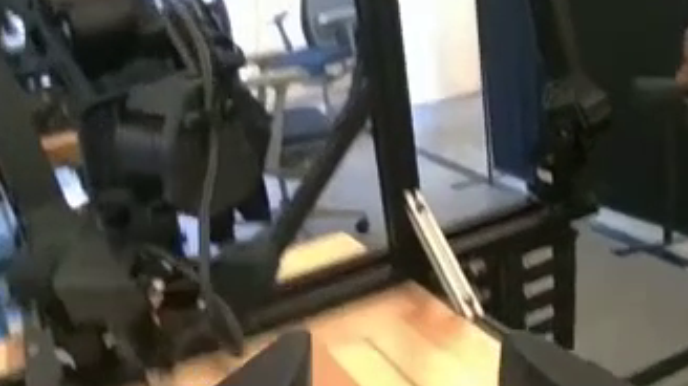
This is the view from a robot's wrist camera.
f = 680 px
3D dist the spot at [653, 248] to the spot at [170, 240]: 2.385 metres
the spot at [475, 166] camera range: 3.527 metres
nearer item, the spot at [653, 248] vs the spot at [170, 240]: the spot at [170, 240]
